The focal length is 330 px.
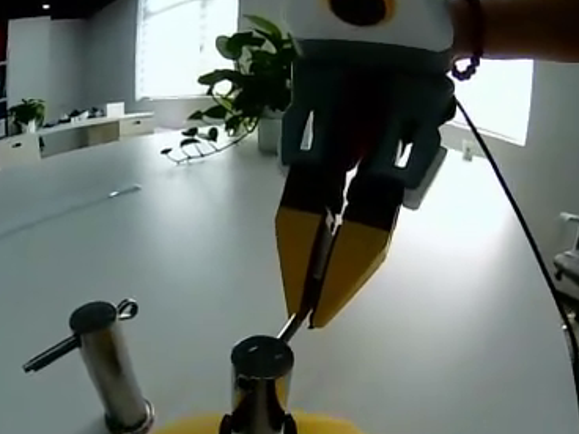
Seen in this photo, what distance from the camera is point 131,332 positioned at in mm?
184

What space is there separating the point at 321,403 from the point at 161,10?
14.527 feet

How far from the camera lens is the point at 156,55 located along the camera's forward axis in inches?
138.67

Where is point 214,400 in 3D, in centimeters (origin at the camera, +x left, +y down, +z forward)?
(3.6, 9.1, 14.5)

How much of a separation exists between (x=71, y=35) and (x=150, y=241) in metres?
5.881

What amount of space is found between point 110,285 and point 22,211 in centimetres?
29.8

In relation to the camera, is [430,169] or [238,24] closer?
[430,169]

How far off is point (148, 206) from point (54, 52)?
5.578 meters

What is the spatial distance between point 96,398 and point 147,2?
4.722 metres

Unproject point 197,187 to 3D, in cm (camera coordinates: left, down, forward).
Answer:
(13.7, -4.6, 49.0)

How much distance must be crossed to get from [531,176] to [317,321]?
2.308m

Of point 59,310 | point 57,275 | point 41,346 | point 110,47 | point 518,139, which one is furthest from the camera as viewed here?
point 110,47

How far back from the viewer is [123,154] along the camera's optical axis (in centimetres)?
76.3

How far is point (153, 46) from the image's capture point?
3523mm

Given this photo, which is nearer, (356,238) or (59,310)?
(356,238)

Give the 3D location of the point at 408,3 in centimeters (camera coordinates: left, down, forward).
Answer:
(-4.8, -8.4, 10.5)

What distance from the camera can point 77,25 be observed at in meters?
4.055

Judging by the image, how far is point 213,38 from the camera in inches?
119.26

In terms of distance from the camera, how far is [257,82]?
2.303 ft

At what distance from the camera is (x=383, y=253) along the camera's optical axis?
0.431 feet

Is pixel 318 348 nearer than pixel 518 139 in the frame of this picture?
Yes

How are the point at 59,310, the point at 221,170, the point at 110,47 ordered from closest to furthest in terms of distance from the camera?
the point at 59,310, the point at 221,170, the point at 110,47

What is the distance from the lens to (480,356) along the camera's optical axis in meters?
0.189
